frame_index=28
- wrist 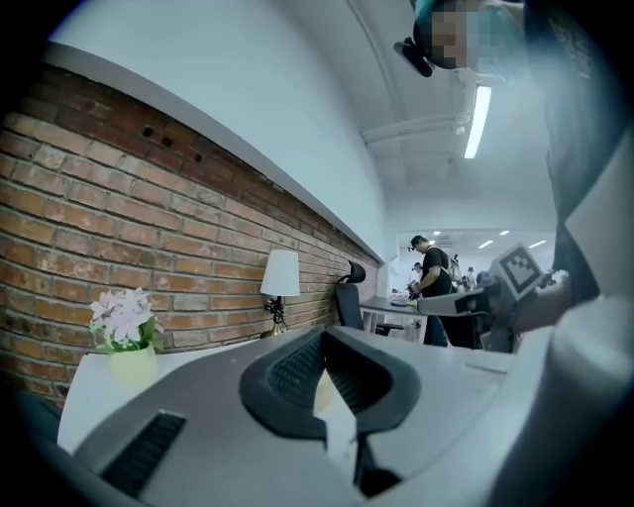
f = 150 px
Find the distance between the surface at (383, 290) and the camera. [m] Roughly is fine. From the viewpoint of this photo, the surface at (383, 290) is 2.9 m away.
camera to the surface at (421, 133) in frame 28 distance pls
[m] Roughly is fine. The surface at (421, 133) in frame 28 is at a depth of 1.4 m.
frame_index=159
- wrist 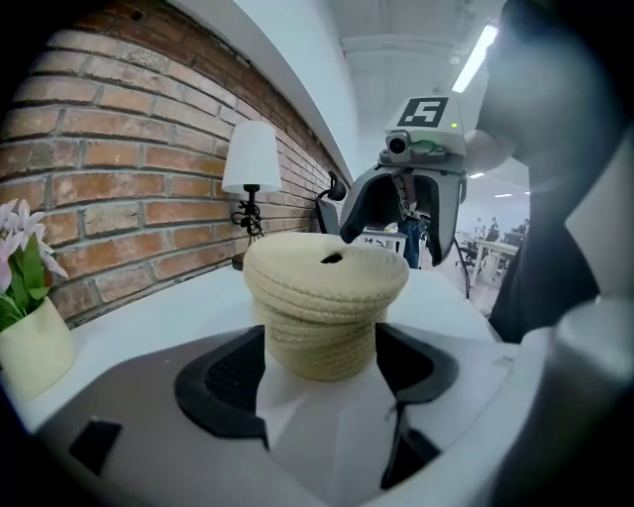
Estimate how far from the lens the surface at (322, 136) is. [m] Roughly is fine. The camera depth at the surface at (322, 136) is 0.9 m.
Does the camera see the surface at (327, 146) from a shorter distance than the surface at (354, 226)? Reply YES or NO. NO
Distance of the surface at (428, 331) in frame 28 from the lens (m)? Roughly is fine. The image puts the surface at (428, 331) in frame 28 at a depth of 1.5 m.
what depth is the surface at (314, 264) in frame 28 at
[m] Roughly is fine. The camera depth at the surface at (314, 264) in frame 28 is 1.0 m.
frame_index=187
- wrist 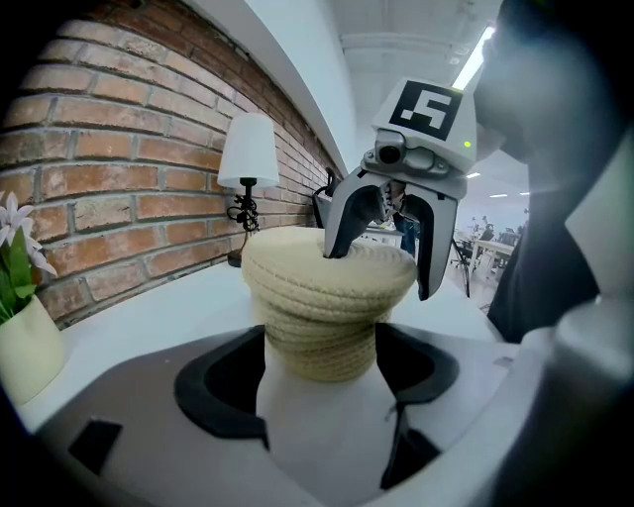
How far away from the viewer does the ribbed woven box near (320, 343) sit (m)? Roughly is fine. The distance from the camera to the ribbed woven box near (320, 343) is 0.1 m.
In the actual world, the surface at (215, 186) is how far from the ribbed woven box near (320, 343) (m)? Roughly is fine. The real-world distance between the surface at (215, 186) and the ribbed woven box near (320, 343) is approximately 0.5 m.
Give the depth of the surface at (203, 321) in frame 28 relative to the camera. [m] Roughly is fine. The distance between the lens and the surface at (203, 321) in frame 28 is 0.4 m.
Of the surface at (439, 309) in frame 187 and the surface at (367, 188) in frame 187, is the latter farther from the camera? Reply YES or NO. NO
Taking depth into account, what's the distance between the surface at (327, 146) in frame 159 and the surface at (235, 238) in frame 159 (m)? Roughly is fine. Taking depth into account, the surface at (327, 146) in frame 159 and the surface at (235, 238) in frame 159 are 1.0 m apart.
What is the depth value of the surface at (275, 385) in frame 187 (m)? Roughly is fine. The surface at (275, 385) in frame 187 sits 0.1 m from the camera.
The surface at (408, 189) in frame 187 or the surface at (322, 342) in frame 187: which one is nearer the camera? The surface at (408, 189) in frame 187 and the surface at (322, 342) in frame 187 differ in depth, and the closer of them is the surface at (322, 342) in frame 187.
